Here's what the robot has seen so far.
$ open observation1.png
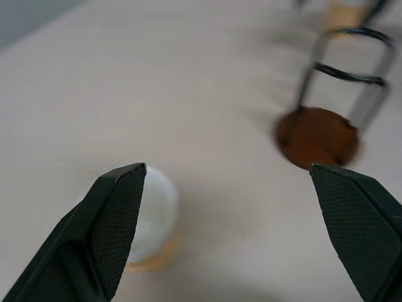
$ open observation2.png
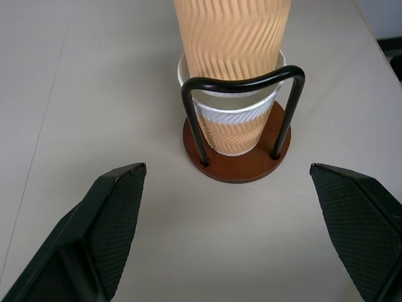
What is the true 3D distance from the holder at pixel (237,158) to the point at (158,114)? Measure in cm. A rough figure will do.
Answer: 10 cm
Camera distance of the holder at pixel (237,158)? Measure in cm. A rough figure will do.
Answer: 23 cm
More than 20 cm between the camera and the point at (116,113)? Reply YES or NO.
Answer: YES
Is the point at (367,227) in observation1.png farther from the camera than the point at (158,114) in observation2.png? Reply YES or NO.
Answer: NO
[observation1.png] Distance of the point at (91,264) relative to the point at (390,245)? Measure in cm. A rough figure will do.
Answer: 7 cm
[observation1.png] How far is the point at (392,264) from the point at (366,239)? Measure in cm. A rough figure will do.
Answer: 1 cm
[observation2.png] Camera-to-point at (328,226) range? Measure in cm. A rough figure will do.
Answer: 9 cm
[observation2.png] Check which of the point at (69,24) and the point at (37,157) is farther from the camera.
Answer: the point at (69,24)
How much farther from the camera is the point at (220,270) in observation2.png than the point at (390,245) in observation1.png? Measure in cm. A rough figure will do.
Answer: 15 cm
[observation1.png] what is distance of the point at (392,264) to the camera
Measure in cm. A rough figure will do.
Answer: 6 cm
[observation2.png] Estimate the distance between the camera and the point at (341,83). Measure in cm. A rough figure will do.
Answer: 26 cm
